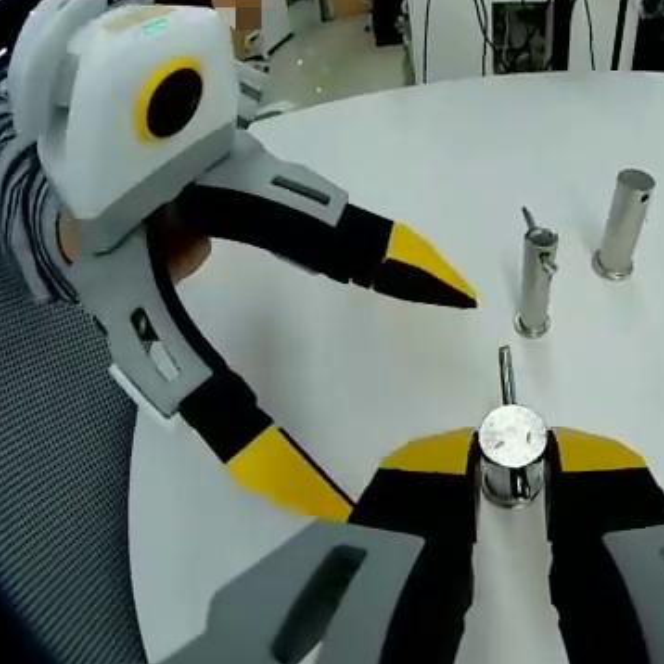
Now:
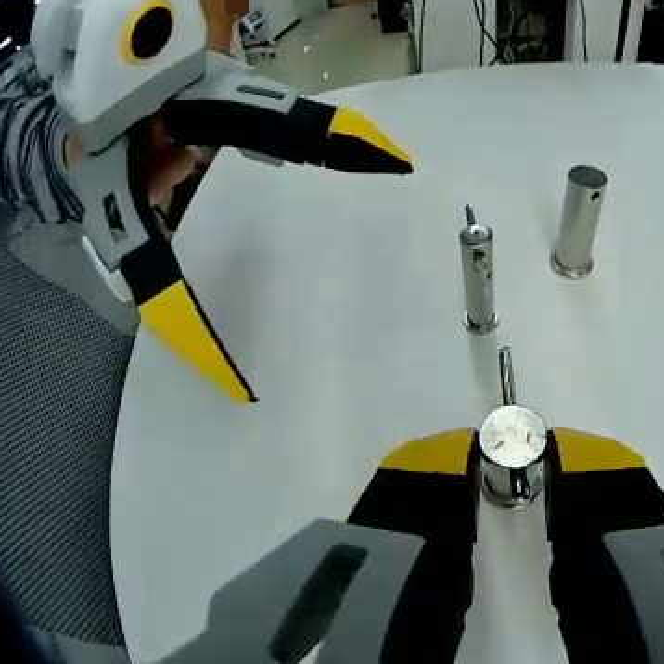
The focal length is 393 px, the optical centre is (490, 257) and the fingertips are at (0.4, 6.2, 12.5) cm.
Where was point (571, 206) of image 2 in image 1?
[618, 208]
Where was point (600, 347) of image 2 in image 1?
[648, 345]
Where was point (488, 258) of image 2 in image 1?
[553, 259]
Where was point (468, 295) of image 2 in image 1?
[523, 298]
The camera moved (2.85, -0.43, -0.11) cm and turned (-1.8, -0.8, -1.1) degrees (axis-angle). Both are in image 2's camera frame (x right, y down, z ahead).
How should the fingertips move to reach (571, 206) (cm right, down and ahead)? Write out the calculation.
Match in image 1: (618, 208)
Lens distortion: too large to triangulate
Estimated depth ≈ 19.3 cm
Right of the camera = (x - centre x) * depth / focal length = (571 - 490) * 19.3 / 393 = 4.0 cm
Down from the camera = (y - centre y) * depth / focal length = (206 - 257) * 19.3 / 393 = -2.5 cm
Offset = (right, down, depth) - fingertips = (4.0, -2.5, 19.3) - (0.4, 6.2, 12.5) = (3.6, -8.7, 6.8) cm
Between the fingers? no
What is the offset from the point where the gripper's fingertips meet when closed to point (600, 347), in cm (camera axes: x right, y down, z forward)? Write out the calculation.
Match in image 1: (648, 345)
Lens distortion: too large to triangulate
Estimated depth ≈ 19.2 cm
Right of the camera ≈ 5.6 cm
Down from the camera ≈ 4.6 cm
Offset = (right, down, depth) - fingertips = (5.6, 4.6, 19.2) - (0.4, 6.2, 12.5) = (5.2, -1.6, 6.7) cm
Between the fingers? no
